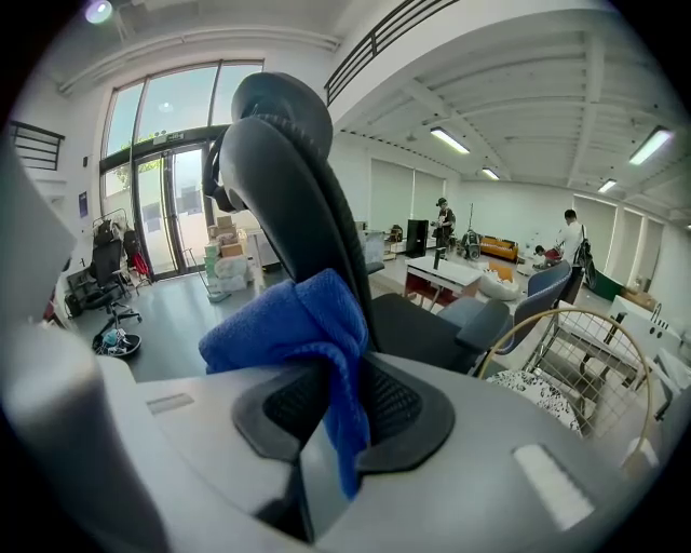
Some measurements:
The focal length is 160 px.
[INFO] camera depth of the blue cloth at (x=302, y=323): 8.9 centimeters
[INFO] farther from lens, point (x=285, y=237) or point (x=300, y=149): point (x=285, y=237)
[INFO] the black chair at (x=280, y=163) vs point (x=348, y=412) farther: point (x=348, y=412)
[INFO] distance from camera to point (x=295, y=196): 7.5 centimeters
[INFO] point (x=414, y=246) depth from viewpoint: 409.6 centimeters
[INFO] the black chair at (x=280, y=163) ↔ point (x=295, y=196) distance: 1.8 centimeters
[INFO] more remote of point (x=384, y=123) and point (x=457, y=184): point (x=457, y=184)
